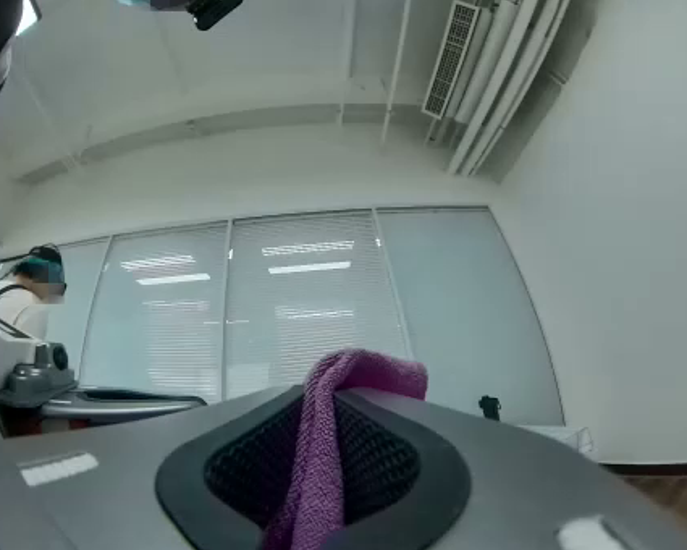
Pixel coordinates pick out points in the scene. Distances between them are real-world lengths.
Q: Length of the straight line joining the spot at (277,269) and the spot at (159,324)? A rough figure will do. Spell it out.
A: Eighty-six centimetres.
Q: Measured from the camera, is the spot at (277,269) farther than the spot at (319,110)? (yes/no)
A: No.
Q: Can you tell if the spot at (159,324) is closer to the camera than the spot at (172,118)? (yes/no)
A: Yes.
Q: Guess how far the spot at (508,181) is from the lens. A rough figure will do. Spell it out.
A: One hundred ninety centimetres.
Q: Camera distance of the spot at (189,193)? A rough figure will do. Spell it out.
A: One hundred seventy-two centimetres.
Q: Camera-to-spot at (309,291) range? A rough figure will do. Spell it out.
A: One hundred fifty-two centimetres.
